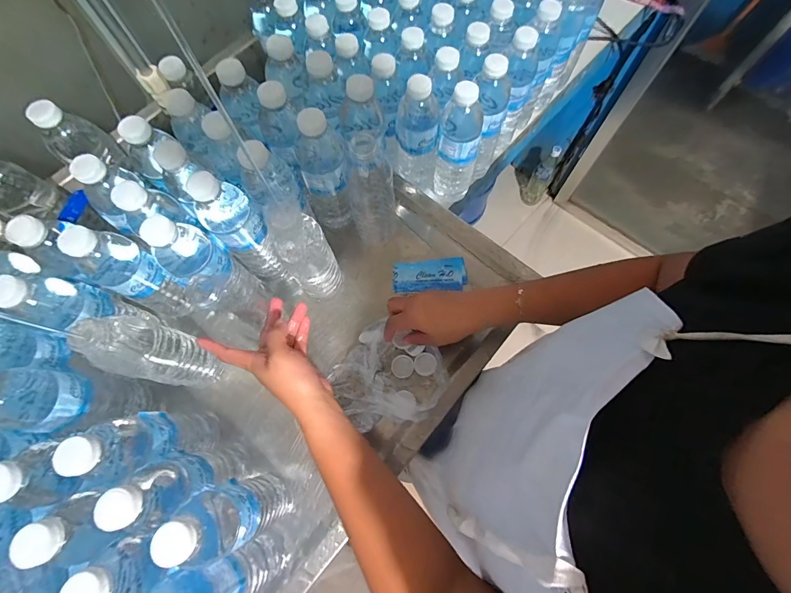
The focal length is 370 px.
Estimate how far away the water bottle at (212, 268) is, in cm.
45.9
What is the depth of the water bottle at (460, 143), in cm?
55.3
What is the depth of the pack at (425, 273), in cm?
56.4
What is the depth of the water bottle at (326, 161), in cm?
48.8
